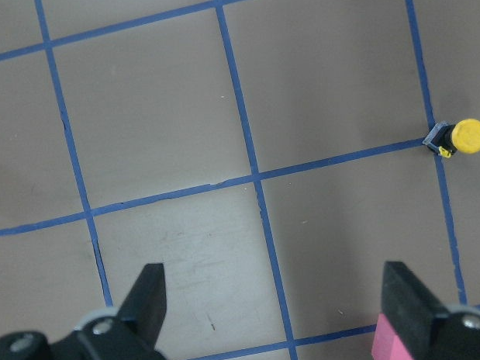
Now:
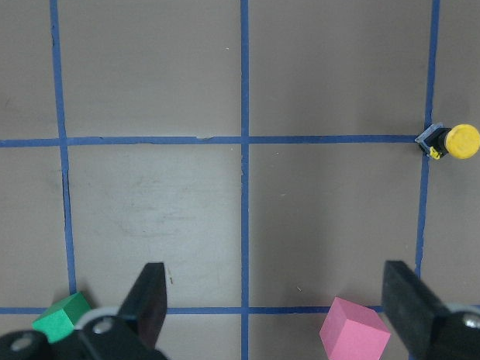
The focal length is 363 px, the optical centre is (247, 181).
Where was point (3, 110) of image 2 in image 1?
[30, 196]
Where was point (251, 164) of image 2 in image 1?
[267, 198]
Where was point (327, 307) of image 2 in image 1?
[373, 326]
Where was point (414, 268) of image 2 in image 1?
[453, 270]
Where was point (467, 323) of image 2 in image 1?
on the gripper
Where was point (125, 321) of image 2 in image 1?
on the gripper
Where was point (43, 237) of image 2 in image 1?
[86, 307]
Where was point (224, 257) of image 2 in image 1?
[260, 294]
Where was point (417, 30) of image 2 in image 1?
[399, 39]
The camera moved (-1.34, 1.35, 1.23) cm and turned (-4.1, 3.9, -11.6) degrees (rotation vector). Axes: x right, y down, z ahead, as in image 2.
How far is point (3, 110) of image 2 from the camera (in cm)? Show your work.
Same point in image 1: (30, 196)
Lens distortion: small
Without the rotation = (30, 196) rotated by (4.1, -3.9, 11.6) degrees = (-2, 122)
Parallax in y = 122 - 110 = 12 px
Pixels from centre = 122 - 181 = -59 px
Depth = (focal length * move down - pixels from centre * move ahead) / parallax = (363 * 1.35 - (-59) * 1.23) / 12 = (490.05 - (-72.57)) / 12 = 562.62 / 12 = 46.9 cm
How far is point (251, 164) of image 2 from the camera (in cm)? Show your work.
Same point in image 1: (267, 198)
Lens distortion: small
Without the rotation = (267, 198) rotated by (4.1, -3.9, 11.6) degrees = (241, 173)
Parallax in x = 241 - 251 = -10 px
Pixels from centre = 241 - 247 = -6 px
Depth = (focal length * move right - pixels from centre * move ahead) / parallax = (363 * (-1.34) - (-6) * 1.23) / (-10) = (-486.42 - (-7.38)) / (-10) = -479.04 / (-10) = 47.9 cm
